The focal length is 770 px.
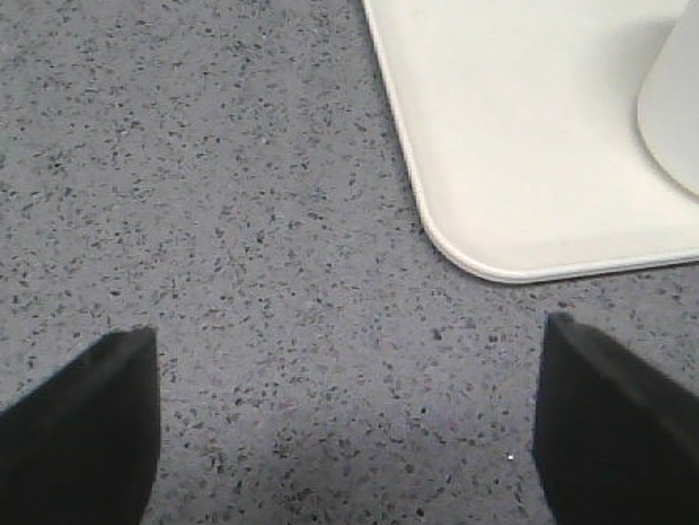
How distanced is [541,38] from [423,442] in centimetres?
20.2

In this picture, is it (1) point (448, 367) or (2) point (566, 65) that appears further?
(2) point (566, 65)

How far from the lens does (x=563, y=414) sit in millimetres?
108

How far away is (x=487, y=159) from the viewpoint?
0.320 metres

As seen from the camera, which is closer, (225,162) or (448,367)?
(448,367)

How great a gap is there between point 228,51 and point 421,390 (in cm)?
17.5

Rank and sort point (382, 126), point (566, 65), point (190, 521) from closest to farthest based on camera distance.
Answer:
point (190, 521)
point (382, 126)
point (566, 65)

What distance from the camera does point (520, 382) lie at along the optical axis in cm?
27.4

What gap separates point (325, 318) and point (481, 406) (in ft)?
0.203

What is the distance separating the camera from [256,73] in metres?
0.335

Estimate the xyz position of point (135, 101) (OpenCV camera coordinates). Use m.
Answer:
(-0.090, -0.068, 0.321)

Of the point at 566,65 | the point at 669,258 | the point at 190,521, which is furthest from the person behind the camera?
the point at 566,65

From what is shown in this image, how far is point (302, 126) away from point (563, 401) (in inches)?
9.18

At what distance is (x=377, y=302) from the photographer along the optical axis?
0.285 m

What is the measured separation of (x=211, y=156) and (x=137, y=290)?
0.212ft

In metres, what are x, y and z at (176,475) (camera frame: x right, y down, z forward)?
(-0.054, 0.066, 0.250)

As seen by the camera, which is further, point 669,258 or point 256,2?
point 256,2

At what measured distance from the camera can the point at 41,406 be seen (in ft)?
0.293

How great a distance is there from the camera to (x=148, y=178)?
303mm

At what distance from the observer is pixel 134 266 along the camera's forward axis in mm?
284

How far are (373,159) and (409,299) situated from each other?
65mm

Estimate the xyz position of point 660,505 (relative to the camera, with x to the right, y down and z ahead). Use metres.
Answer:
(0.033, 0.025, 0.084)

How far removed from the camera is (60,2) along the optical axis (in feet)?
1.136
